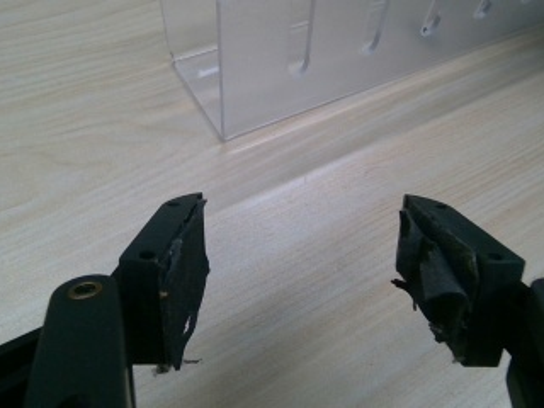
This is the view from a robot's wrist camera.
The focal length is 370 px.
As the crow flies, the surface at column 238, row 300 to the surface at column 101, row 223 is 6.7 cm.
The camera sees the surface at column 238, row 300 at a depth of 14.3 cm.
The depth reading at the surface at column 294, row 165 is 17.9 cm.
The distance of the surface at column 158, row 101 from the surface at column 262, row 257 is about 10.4 cm.
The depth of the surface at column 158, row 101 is 19.5 cm.
